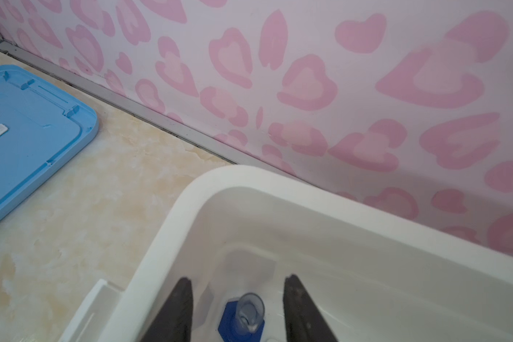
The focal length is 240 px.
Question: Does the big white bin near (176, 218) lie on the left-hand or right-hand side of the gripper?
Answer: left

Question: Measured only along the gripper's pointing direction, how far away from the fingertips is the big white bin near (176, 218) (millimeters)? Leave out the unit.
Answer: 28

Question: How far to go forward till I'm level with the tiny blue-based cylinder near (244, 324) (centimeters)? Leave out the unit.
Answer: 7.2

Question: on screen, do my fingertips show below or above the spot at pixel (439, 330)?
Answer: above

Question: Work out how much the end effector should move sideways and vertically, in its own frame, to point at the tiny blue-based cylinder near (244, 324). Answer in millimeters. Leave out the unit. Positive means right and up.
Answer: (9, -149)

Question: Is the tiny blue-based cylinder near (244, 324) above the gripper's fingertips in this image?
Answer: no

